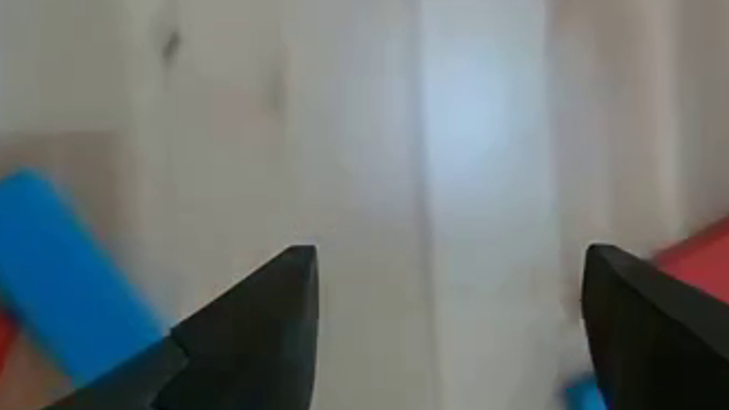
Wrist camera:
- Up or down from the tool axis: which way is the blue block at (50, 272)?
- down
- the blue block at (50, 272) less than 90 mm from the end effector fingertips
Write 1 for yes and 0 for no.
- 0
